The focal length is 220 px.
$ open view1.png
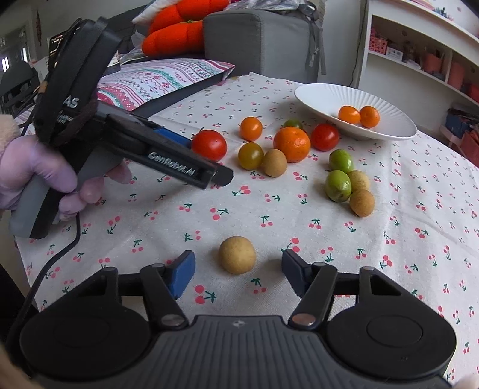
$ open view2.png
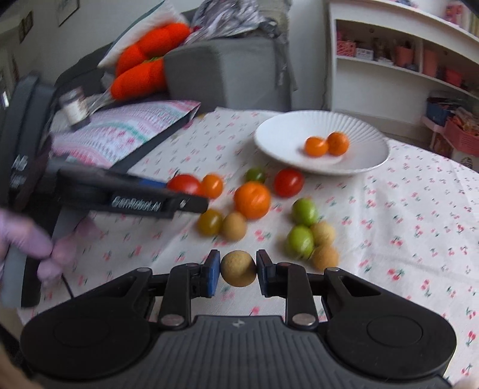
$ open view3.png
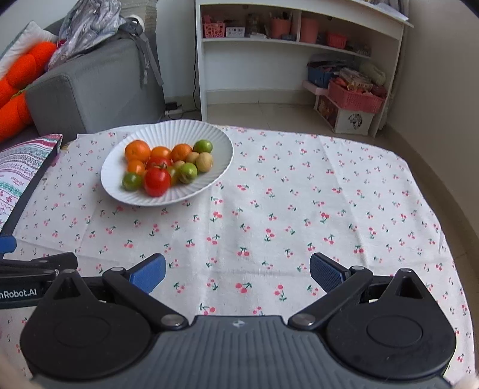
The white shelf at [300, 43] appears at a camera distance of 880 mm.
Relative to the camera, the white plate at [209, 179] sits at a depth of 289 mm.
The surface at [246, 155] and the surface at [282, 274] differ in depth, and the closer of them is the surface at [282, 274].
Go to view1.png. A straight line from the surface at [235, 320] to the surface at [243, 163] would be 191 mm long.
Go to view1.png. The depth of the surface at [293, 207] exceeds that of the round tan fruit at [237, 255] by 54 mm.
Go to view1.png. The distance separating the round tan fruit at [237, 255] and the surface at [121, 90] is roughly 348 mm.
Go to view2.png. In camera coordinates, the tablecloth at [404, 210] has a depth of 230 mm.
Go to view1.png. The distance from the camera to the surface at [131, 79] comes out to 345 mm.
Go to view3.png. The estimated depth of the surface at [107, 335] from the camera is 44 mm.
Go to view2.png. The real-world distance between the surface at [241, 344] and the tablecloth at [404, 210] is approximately 285 mm.
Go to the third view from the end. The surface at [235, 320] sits 55 mm from the camera.
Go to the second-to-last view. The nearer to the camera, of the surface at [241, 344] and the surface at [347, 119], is the surface at [241, 344].
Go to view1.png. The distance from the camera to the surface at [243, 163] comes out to 231 mm.
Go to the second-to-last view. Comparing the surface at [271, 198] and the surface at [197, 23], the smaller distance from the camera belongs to the surface at [271, 198].
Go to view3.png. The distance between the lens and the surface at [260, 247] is 265 mm.
